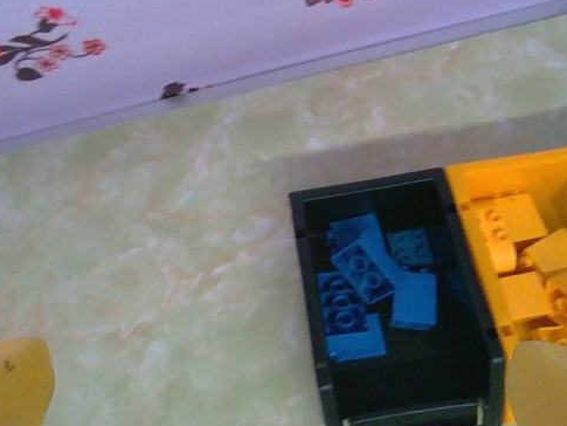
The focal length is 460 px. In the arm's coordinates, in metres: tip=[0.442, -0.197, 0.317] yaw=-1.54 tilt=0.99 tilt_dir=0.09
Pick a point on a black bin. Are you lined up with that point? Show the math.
Black bin: pixel (401, 421)
Where the gripper would land if it went straight down: (314, 403)
Gap right in the picture ≈ 0.061 m
Gap up in the picture ≈ -0.013 m
Picture right, in the arm's axes = (cos(yaw), sin(yaw)) = (cos(-1.54), sin(-1.54)) = (0.031, -1.000)
Picture up, in the arm's axes = (-sin(yaw), cos(yaw)) = (1.000, 0.031)
Move = gap right × picture right + gap up × picture up = 0.061 × (0.031, -1.000) + (-0.013) × (1.000, 0.031) = (-0.011, -0.061) m
Target = tip + move = (0.442, -0.197) + (-0.011, -0.061) = (0.431, -0.258) m
Length of the move = √((-0.011)² + (-0.061)²) = 0.062 m
Lined up (within 0.02 m)? 0.062 ≥ 0.02, so no
